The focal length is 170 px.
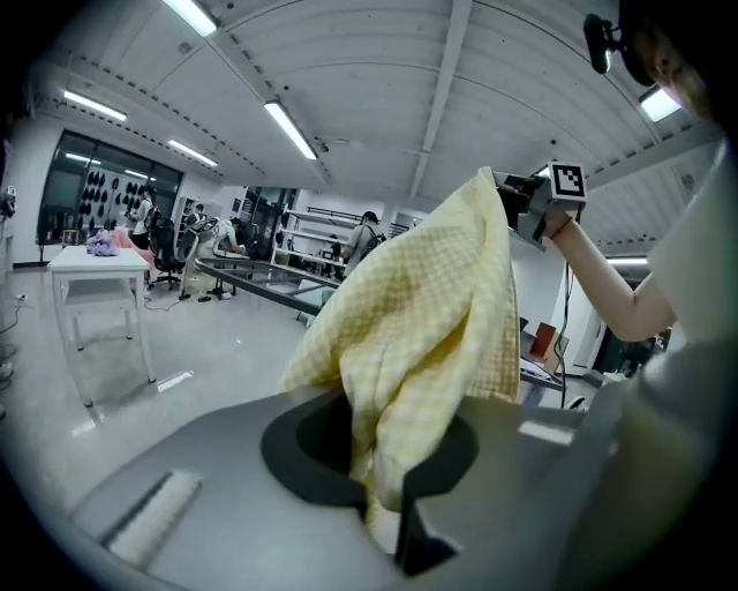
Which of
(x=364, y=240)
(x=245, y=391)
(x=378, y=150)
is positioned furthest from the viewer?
(x=378, y=150)

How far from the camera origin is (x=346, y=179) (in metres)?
3.52

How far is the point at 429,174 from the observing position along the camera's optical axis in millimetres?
2569

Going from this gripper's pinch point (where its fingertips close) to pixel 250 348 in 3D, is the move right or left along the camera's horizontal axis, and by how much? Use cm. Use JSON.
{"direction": "left", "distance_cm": 116.4}

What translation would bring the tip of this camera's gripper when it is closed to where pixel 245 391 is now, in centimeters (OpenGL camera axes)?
(-86.5, -67.7, -91.6)

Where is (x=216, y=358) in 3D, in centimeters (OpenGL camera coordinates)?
(-130.5, -59.4, -122.6)

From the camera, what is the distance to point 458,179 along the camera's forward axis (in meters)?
2.39

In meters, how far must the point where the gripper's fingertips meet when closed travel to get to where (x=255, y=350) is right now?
1.91

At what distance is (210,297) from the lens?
2.33 meters

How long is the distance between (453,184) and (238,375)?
3929mm

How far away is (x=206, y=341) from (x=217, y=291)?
1.66m

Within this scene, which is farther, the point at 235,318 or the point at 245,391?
the point at 235,318

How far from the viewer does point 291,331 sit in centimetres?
220.3

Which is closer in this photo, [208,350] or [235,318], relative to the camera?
[208,350]

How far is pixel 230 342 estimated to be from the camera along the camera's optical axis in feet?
5.01

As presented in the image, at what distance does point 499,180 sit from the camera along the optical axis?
22.8 centimetres

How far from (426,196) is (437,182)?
66.5 cm

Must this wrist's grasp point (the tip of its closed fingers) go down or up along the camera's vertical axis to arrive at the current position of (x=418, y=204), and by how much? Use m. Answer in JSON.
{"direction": "up", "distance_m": 1.937}

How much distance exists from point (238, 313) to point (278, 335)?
0.83 meters

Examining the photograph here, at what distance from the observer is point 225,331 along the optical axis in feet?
5.49

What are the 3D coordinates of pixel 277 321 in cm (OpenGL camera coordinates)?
(-125.5, -43.6, -239.7)

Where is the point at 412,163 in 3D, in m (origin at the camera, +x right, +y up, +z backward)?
(0.805, 2.093, -2.401)

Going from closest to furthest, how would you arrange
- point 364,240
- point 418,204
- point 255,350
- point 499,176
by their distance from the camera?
point 499,176 → point 255,350 → point 364,240 → point 418,204

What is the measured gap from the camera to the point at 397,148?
2.03 meters

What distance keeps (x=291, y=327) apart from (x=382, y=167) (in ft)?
10.20

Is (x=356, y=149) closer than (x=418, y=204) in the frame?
Yes

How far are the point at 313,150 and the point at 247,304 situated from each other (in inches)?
105.29
